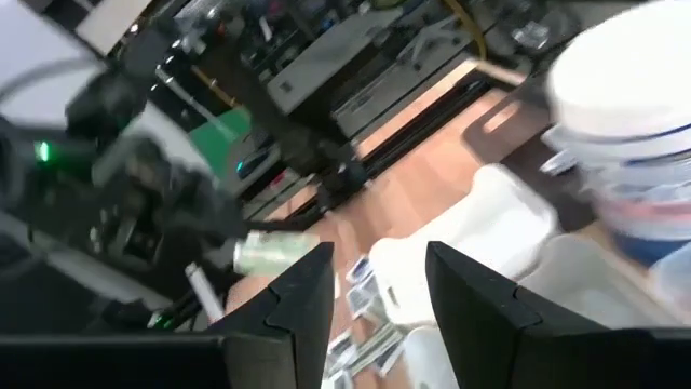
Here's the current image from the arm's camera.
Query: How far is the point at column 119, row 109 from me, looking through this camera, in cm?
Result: Roughly 35.4 centimeters.
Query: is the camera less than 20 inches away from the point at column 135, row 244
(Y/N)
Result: Y.
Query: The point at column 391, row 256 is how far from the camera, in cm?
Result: Roughly 46.3 centimeters.
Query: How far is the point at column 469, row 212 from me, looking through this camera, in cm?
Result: Roughly 45.5 centimeters.
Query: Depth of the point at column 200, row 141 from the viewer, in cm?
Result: Roughly 353.3 centimeters.
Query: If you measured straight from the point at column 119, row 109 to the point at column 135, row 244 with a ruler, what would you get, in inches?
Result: Roughly 5.6 inches.
